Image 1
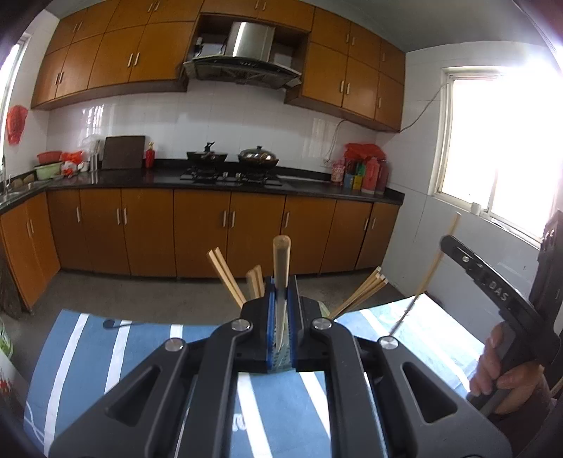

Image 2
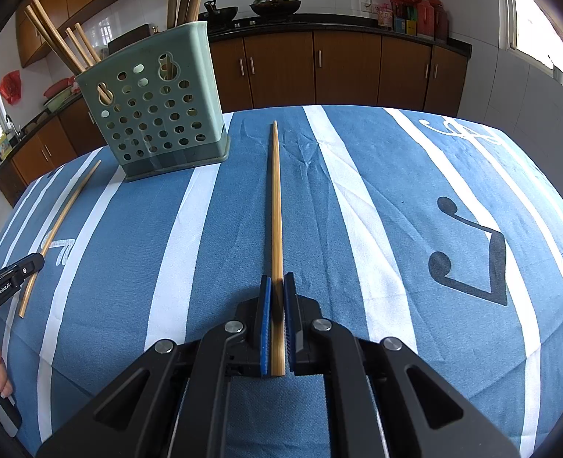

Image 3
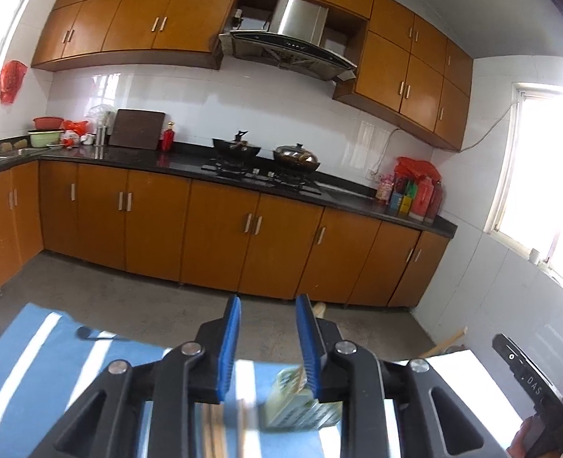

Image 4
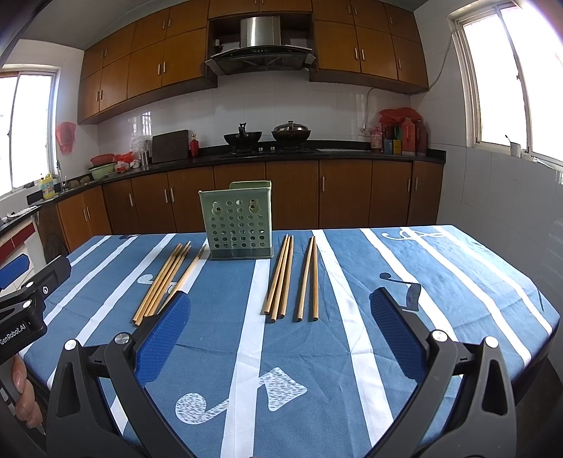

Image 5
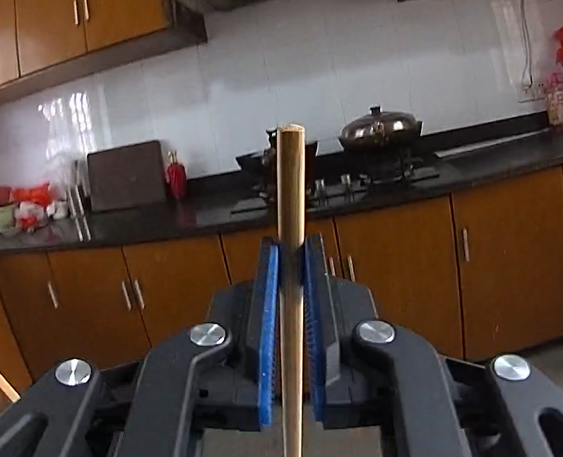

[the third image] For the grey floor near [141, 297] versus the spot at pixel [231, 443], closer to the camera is the spot at pixel [231, 443].
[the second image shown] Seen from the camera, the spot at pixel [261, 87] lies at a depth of 1.1 m.
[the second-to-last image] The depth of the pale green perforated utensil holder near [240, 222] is 0.4 m.
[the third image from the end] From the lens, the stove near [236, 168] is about 1.5 m away.
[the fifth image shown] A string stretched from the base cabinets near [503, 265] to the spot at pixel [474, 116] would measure 0.8 m.
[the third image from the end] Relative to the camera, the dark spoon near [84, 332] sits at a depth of 0.3 m.
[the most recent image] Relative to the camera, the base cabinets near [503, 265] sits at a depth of 1.4 m.
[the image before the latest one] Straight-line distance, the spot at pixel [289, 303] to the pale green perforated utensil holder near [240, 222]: 0.2 m.
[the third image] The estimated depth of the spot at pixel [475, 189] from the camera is 1.5 m.
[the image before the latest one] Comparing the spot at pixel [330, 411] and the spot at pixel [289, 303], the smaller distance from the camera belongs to the spot at pixel [330, 411].
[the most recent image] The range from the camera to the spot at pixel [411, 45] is 1.7 m.
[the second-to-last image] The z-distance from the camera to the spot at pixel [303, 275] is 0.4 m.
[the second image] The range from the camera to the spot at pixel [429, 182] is 0.2 m.
